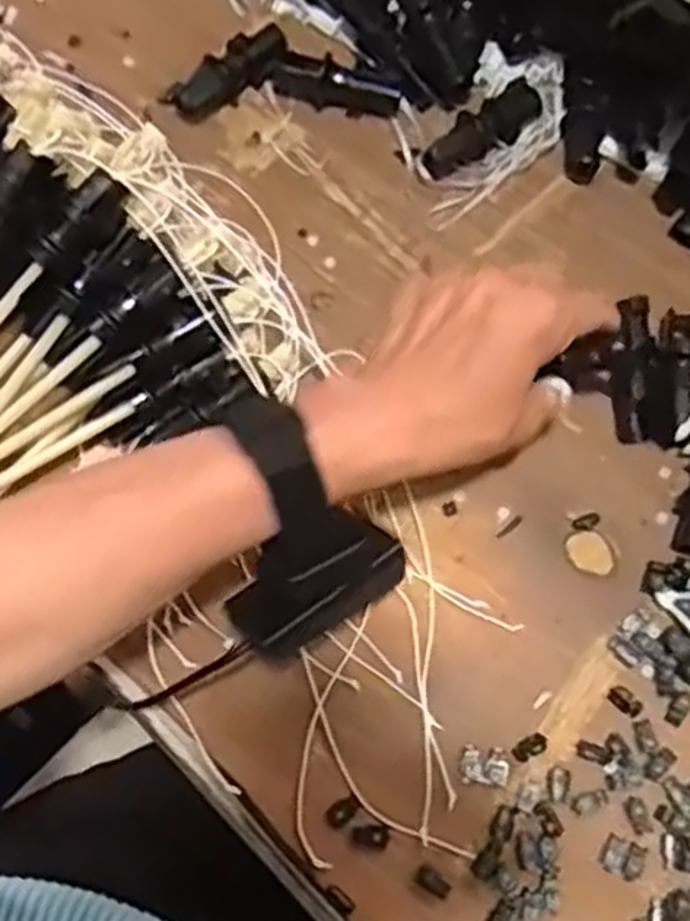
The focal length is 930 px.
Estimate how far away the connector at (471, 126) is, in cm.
47.4
